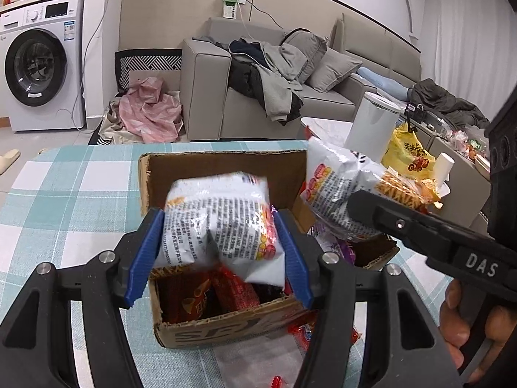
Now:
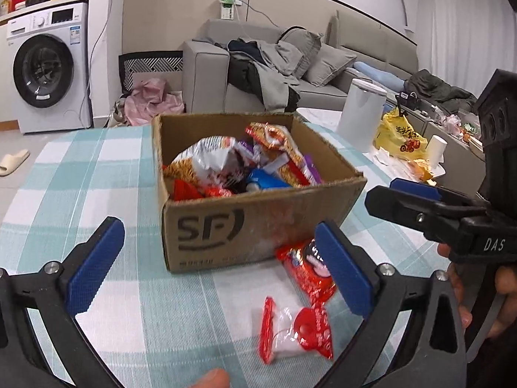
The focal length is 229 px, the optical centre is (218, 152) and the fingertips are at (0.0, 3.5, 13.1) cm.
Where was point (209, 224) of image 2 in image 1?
[214, 331]
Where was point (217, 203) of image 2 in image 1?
[225, 320]
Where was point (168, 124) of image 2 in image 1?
[158, 164]
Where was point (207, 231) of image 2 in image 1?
[211, 334]
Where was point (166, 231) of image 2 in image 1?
[159, 339]
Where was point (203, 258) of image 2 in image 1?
[204, 342]
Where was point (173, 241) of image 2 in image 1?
[170, 339]
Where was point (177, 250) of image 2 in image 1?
[174, 342]
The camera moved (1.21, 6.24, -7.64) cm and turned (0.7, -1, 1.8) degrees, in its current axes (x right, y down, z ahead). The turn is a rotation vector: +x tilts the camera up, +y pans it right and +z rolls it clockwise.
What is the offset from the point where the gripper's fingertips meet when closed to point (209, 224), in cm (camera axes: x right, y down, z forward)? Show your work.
Match in image 1: (214, 331)
Lens distortion: too large to triangulate
Depth by eye ≈ 20.0 cm
Right of the camera ≈ -0.9 cm
Down from the camera ≈ 6.5 cm
Offset = (right, down, depth) − fingertips = (-0.9, 6.5, 20.0) − (0.0, 3.5, 13.1) = (-0.9, 3.0, 6.9) cm
Would closing now pinch that exact spot? no
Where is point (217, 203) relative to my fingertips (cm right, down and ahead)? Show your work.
Match in image 1: (225, 320)
Lens distortion: too large to triangulate
Depth by eye ≈ 18.7 cm
Right of the camera = (x − centre x) × depth / focal length = (217 − 218) × 18.7 / 229 = -0.1 cm
Down from the camera = (y − centre y) × depth / focal length = (203 − 152) × 18.7 / 229 = 4.2 cm
Offset = (right, down, depth) − fingertips = (-0.1, 4.2, 18.7) − (0.0, 3.5, 13.1) = (-0.1, 0.7, 5.6) cm
Would closing now pinch that exact spot? no
